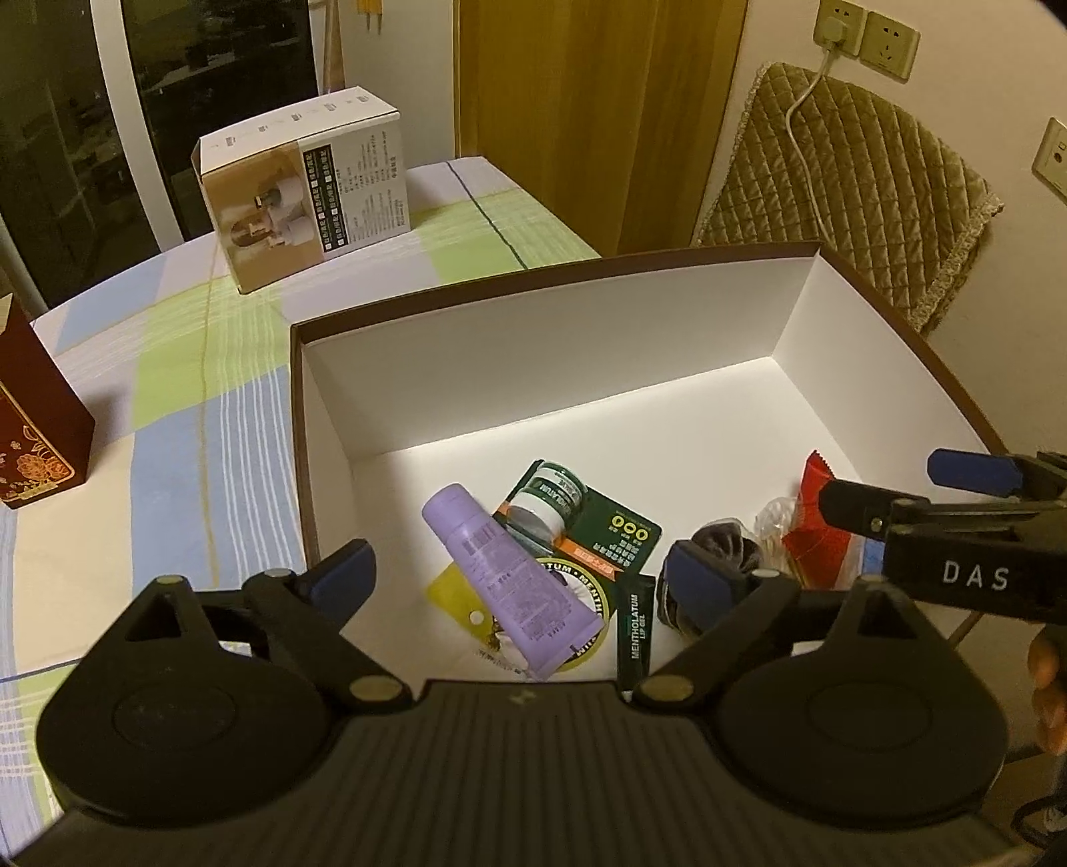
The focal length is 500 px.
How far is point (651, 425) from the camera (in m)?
0.339
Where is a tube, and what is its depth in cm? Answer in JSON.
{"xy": [546, 621], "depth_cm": 24.4}
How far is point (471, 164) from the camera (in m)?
0.582
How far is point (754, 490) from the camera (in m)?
0.309
